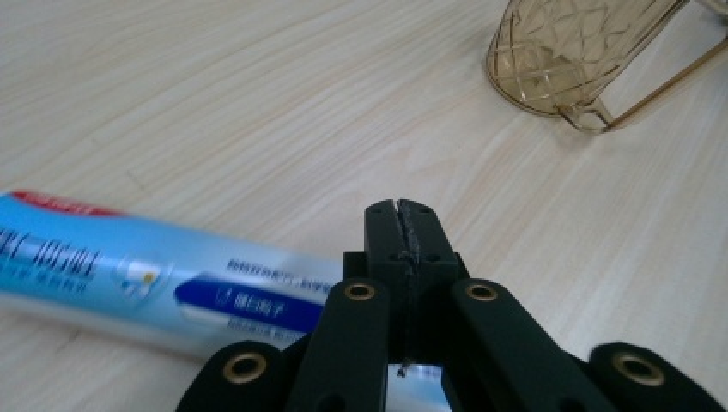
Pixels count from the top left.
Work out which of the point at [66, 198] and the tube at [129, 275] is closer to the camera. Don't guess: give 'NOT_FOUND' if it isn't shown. The tube at [129, 275].
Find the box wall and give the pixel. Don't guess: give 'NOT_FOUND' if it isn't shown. NOT_FOUND
